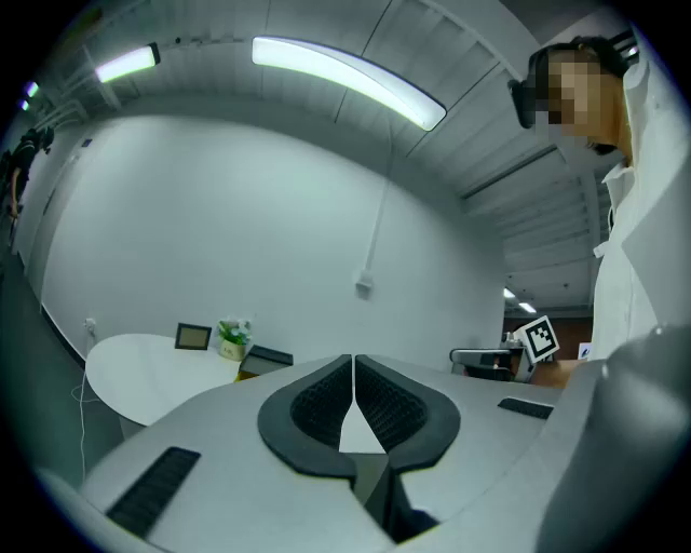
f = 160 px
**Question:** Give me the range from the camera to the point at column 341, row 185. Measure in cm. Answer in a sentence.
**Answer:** The distance from the camera to the point at column 341, row 185 is 98.0 cm.

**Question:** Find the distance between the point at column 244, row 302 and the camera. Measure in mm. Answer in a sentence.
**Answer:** The point at column 244, row 302 sits 737 mm from the camera.

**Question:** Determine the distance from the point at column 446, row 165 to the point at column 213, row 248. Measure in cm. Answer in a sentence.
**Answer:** The distance of the point at column 446, row 165 from the point at column 213, row 248 is about 185.0 cm.

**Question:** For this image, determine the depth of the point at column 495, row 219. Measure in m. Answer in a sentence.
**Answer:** The distance from the camera to the point at column 495, row 219 is 1.477 m.

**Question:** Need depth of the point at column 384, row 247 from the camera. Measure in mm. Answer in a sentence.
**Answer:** Seen from the camera, the point at column 384, row 247 lies at a depth of 1034 mm.

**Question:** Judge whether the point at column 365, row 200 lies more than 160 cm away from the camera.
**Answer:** No

